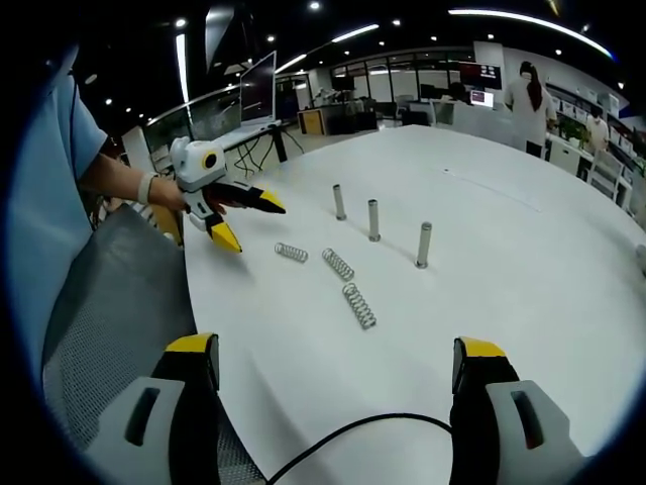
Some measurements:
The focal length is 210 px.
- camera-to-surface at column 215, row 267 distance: 30 cm
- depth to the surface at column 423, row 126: 94 cm
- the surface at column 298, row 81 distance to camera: 454 cm
